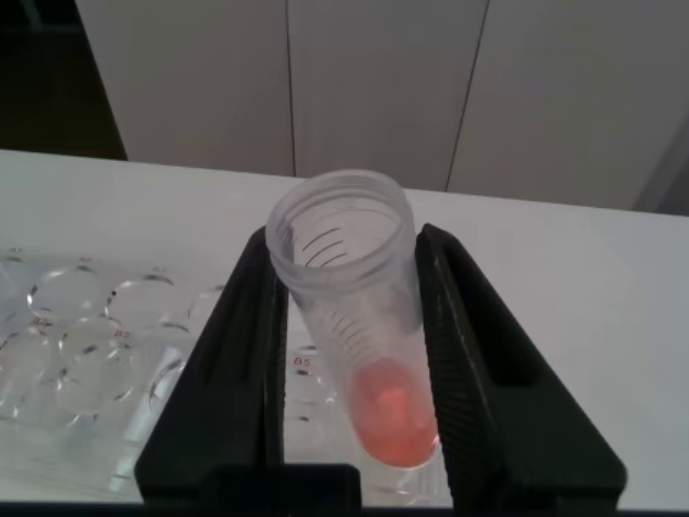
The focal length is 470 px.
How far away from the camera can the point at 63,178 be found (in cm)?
36.6

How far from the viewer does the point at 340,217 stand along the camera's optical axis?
12.1 centimetres

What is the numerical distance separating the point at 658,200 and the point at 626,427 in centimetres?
78.2

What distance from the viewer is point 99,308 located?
18.5 cm

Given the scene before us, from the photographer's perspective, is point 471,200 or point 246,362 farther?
point 471,200

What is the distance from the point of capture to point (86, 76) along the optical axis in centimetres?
228.2

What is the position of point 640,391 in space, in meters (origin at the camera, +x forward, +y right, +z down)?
(0.246, 0.149, 0.067)

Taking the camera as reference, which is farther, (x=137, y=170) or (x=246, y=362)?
(x=137, y=170)

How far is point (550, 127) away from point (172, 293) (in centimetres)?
89.9

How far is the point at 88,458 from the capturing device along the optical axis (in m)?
0.202

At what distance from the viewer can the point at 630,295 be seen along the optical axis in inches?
11.50

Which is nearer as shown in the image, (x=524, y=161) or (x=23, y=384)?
(x=23, y=384)

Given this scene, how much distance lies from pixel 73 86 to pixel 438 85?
2.015 m

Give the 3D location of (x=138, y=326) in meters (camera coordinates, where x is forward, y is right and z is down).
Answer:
(0.181, -0.084, 0.028)

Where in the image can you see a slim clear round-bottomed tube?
[349,316]

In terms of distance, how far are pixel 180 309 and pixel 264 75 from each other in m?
0.972

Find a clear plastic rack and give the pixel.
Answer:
[26,358]

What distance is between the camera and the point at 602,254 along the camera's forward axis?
1.042 feet

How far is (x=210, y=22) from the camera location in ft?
3.022
